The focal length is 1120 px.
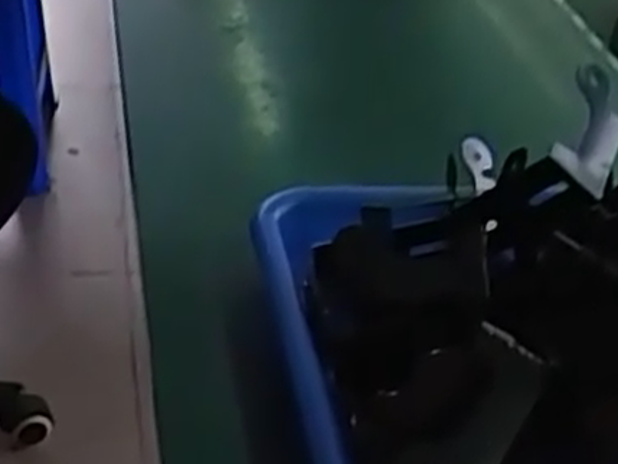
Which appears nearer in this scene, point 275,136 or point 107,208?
point 275,136

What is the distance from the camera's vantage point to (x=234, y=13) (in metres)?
0.668

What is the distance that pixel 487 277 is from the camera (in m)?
0.384

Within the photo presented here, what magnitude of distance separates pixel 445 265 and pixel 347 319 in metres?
0.039

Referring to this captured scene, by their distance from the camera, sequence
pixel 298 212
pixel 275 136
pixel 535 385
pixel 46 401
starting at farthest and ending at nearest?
pixel 46 401 > pixel 275 136 > pixel 298 212 > pixel 535 385

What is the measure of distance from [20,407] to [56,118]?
861 mm

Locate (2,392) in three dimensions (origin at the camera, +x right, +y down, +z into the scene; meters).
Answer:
(-0.377, 0.197, 1.346)

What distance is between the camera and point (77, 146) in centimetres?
204.9

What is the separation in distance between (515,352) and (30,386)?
1.126m

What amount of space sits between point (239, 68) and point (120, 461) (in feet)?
2.877

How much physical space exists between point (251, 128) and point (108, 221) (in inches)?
49.89

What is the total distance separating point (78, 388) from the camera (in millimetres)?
1367

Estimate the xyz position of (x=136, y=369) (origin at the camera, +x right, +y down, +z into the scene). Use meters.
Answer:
(-0.215, 0.171, 1.372)

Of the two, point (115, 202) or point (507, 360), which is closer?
point (507, 360)

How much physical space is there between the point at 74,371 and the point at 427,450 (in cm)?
110.3

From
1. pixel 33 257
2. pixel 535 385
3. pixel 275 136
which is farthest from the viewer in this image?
pixel 33 257

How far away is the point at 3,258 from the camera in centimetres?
176.6

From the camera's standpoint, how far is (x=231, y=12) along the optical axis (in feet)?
2.192

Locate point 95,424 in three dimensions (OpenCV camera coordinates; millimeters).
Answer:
(-266, 240, 1374)

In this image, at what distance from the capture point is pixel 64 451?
4.505 ft

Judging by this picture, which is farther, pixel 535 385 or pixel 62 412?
pixel 62 412

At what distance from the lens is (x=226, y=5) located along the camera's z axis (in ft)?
2.239

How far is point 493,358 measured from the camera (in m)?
0.320
